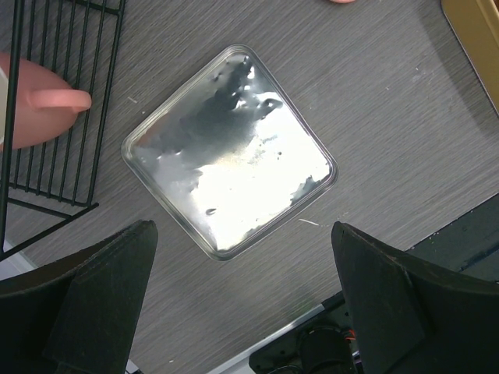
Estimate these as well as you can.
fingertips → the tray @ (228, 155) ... 20 cm.
